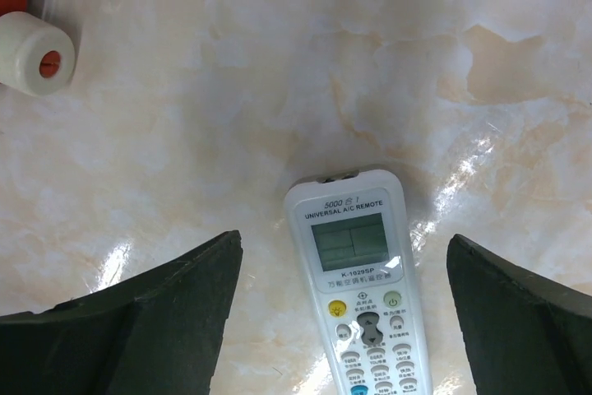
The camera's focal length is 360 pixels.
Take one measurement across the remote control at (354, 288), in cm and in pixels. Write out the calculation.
Actual size ≈ 4.7 cm
Opposite edges: (310, 296), (415, 279)
Size in the image = √((415 − 310)² + (296 − 279)²) = 106 px
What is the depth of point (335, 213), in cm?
14.3
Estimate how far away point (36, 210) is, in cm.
16.8
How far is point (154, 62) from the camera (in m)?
0.143
